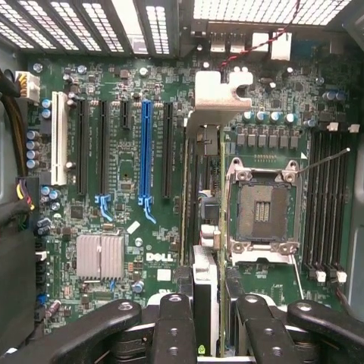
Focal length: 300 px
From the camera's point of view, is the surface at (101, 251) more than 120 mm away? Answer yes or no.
Yes.

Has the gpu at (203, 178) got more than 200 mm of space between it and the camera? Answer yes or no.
Yes.

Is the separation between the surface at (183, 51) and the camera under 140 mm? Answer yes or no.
No.

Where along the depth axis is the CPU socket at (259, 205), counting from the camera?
About 292 mm.

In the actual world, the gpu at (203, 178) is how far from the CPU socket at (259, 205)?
About 62 mm.

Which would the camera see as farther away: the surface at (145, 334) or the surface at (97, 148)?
The surface at (97, 148).

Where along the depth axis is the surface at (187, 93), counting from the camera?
About 288 mm.

